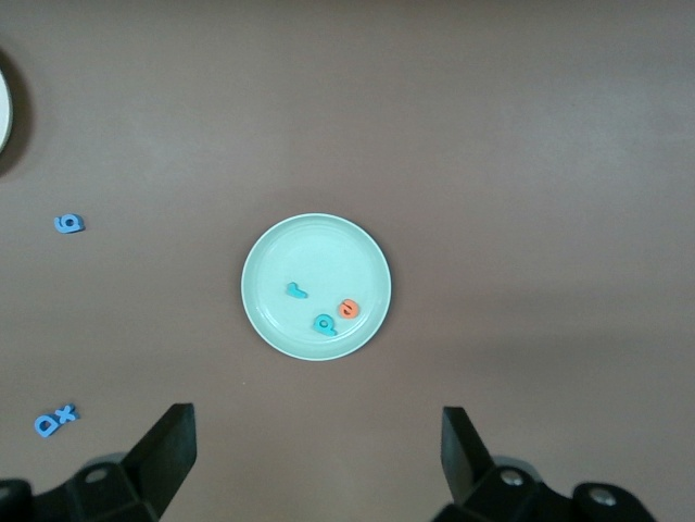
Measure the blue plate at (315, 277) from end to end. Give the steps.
Real size ≈ 19.9 cm
Endpoints: (241, 287), (390, 287)
Apparent size = 390 - 241 = 149 px
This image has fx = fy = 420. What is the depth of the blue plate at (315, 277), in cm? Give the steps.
Depth = focal length * real size / apparent size = 420 * 19.9 / 149 = 56.1 cm
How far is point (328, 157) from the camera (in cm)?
56.1
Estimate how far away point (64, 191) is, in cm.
57.1
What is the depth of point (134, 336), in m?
0.598
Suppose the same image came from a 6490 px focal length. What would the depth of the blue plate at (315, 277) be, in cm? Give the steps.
Depth = focal length * real size / apparent size = 6490 * 19.9 / 149 = 866.8 cm
